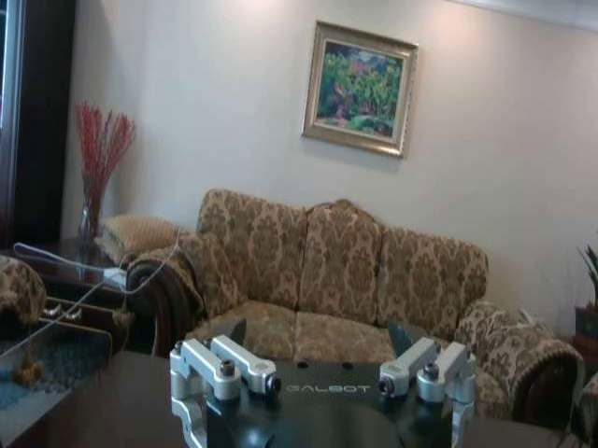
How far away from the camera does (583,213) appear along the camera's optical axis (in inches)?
91.76

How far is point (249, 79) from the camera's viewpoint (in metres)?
2.302

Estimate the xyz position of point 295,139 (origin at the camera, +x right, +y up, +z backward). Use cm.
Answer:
(-4.5, 49.6, -232.6)

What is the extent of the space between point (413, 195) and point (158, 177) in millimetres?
1967

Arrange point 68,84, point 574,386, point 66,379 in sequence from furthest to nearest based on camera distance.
point 68,84 → point 66,379 → point 574,386

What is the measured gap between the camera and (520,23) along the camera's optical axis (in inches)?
89.19

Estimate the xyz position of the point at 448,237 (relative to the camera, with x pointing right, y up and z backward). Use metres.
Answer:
(1.027, -0.060, -2.123)

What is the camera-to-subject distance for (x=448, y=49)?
2.281m

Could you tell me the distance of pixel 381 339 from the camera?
1770 millimetres

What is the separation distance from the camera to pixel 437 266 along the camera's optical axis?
2035 millimetres

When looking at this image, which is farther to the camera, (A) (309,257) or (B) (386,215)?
(B) (386,215)

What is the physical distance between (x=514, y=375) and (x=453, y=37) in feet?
5.935

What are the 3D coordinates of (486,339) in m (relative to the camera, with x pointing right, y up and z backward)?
(1.061, -0.488, -1.729)

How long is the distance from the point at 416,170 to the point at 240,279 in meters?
1.453

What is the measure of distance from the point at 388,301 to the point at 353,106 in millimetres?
1109

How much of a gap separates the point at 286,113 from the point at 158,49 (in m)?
1.034

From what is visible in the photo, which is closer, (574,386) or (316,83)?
(574,386)

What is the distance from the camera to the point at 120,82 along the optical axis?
2.306m

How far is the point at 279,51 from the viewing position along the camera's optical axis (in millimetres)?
2292

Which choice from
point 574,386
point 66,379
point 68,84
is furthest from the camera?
point 68,84

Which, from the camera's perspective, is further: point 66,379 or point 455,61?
point 455,61

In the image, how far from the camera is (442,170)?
2.336 metres

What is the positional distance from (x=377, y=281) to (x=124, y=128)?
6.686 feet
